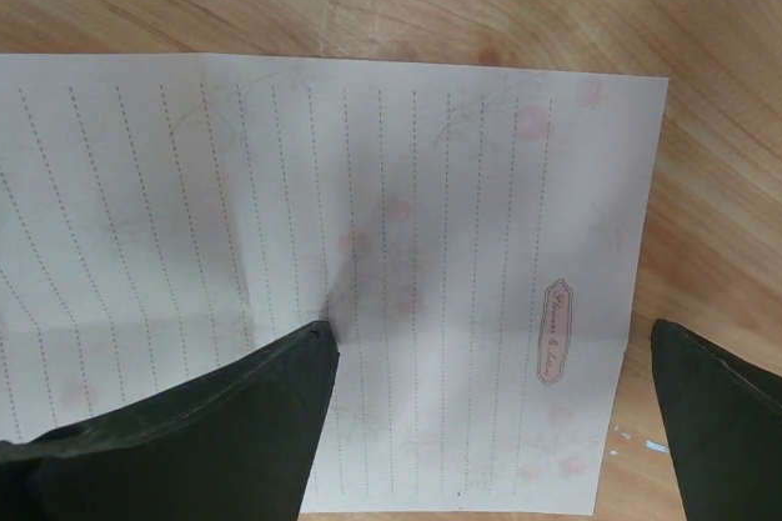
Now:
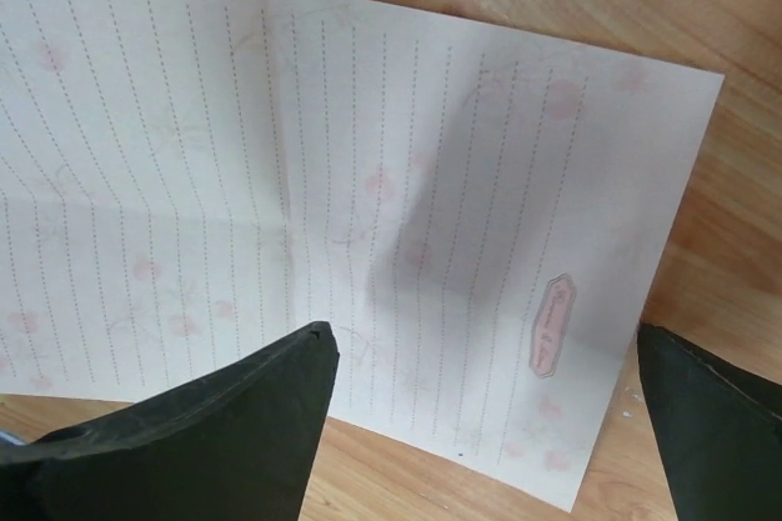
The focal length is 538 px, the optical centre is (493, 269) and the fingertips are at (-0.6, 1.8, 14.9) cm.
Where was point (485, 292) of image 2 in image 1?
[485, 318]
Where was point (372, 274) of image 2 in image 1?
[359, 335]
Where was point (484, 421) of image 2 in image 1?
[494, 453]
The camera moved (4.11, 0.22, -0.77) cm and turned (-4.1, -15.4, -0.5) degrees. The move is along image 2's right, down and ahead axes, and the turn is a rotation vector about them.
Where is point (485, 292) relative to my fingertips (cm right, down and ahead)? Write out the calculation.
Match in image 1: (485, 318)
Lens distortion: small
Corrected for the turn = (485, 318) rotated by (4.1, 15.4, 0.5) degrees = (632, 281)
Parallax in x = 632 - 485 = 147 px
Pixels from centre = 632 - 493 = 139 px
Depth = (focal length * move right - pixels from centre * move ahead) / parallax = (538 * 4.11 - 139 * (-0.77)) / 147 = (2211.18 - (-107.03)) / 147 = 2318.21 / 147 = 15.8 cm
Right of the camera = (x - centre x) * depth / focal length = (485 - 493) * 15.8 / 538 = -0.2 cm
Down from the camera = (y - centre y) * depth / focal length = (292 - 269) * 15.8 / 538 = 0.7 cm
From the fingertips = (right, down, depth) - fingertips = (-0.2, 0.7, 15.8) - (-0.6, 1.8, 14.9) = (0.4, -1.1, 0.9) cm
Between the fingers? maybe
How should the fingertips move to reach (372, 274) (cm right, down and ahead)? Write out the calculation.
Match in image 1: (359, 335)
Lens distortion: small
Corrected for the turn = (359, 335) rotated by (4.1, 15.4, 0.5) degrees = (506, 294)
Parallax in x = 506 - 372 = 134 px
Pixels from centre = 506 - 493 = 13 px
Depth = (focal length * move right - pixels from centre * move ahead) / parallax = (538 * 4.11 - 13 * (-0.77)) / 134 = (2211.18 - (-10.01)) / 134 = 2221.19 / 134 = 16.6 cm
Right of the camera = (x - centre x) * depth / focal length = (372 - 493) * 16.6 / 538 = -3.7 cm
Down from the camera = (y - centre y) * depth / focal length = (274 - 269) * 16.6 / 538 = 0.2 cm
From the fingertips = (right, down, depth) - fingertips = (-3.7, 0.2, 16.6) - (-0.6, 1.8, 14.9) = (-3.1, -1.6, 1.7) cm
Between the fingers? no
